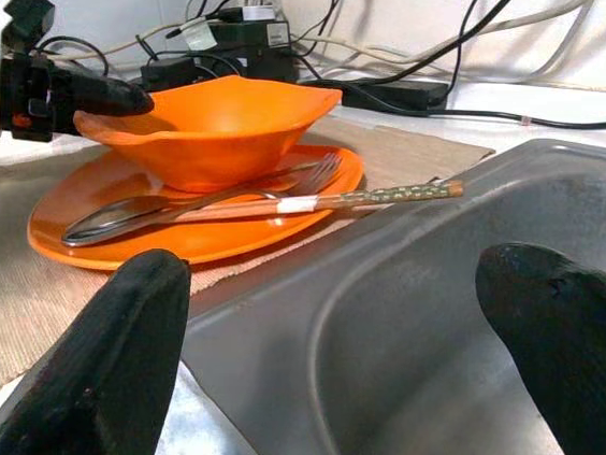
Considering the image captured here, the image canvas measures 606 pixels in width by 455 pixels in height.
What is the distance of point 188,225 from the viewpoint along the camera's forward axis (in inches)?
10.47

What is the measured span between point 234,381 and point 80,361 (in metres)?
0.102

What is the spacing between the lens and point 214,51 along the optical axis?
0.674 m

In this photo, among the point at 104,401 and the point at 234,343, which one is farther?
the point at 234,343

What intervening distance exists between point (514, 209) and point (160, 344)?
1.043ft

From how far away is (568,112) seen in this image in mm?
439

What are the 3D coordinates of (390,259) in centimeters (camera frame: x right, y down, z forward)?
(5.2, 1.9, 26.1)

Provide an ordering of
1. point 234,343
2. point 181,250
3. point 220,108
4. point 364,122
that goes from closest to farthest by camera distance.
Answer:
point 234,343
point 181,250
point 220,108
point 364,122

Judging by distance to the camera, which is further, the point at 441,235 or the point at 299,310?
the point at 441,235

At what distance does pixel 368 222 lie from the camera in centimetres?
26.5

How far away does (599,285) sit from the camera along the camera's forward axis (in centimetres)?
6.8

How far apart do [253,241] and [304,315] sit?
55mm

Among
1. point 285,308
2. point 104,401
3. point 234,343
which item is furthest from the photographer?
point 285,308

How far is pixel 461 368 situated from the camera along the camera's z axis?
0.353m

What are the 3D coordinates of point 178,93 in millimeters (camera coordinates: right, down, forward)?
(-114, -123, 391)

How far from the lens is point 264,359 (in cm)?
16.9

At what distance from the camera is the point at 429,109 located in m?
0.512

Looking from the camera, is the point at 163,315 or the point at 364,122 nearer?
the point at 163,315

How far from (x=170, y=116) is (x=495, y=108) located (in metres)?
0.356

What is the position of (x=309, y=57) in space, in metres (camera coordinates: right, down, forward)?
(0.010, -0.280, 0.707)

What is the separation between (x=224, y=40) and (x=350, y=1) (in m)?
0.202

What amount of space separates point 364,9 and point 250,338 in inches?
22.39

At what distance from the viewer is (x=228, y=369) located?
160 mm
